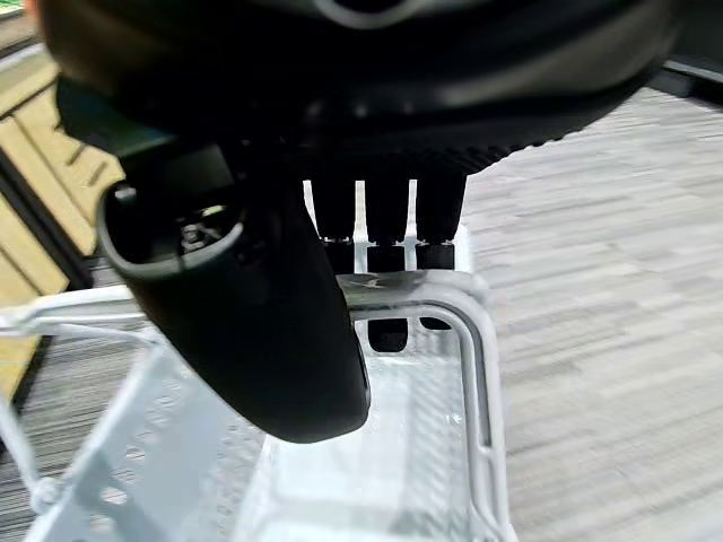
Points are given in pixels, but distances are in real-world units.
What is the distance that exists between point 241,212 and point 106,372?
1.046 m

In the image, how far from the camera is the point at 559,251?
1.089 metres

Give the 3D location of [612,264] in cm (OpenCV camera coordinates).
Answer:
(75.9, -5.3, 102.0)

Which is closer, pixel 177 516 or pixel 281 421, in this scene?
pixel 281 421

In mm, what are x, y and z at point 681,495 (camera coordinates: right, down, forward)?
(543, 360, 559)

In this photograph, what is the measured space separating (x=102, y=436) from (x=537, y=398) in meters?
0.752

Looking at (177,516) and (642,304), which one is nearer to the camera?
(177,516)

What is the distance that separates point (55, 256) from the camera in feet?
2.992

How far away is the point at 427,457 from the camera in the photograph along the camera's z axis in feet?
1.225

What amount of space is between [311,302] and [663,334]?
1.058 metres

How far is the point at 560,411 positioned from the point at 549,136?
788 millimetres

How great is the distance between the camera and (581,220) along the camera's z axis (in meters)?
1.215

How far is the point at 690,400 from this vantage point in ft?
2.238

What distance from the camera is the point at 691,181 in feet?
4.514

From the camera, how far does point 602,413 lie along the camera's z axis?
0.679 meters

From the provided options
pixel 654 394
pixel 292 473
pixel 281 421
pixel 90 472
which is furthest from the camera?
pixel 654 394

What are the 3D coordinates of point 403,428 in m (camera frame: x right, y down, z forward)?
(0.050, 0.169, 0.393)

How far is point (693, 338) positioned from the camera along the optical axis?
79.7cm

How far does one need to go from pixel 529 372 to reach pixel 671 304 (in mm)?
468

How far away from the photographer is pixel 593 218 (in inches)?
48.09

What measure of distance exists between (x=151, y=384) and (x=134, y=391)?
0.035ft

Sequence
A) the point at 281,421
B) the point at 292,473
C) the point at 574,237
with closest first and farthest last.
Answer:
the point at 281,421
the point at 292,473
the point at 574,237

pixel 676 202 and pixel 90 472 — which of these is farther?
pixel 676 202
